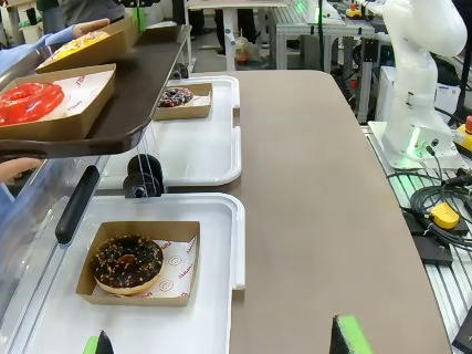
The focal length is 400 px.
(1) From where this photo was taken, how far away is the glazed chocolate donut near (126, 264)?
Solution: About 0.498 metres
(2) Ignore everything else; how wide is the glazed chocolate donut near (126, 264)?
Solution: About 0.091 metres
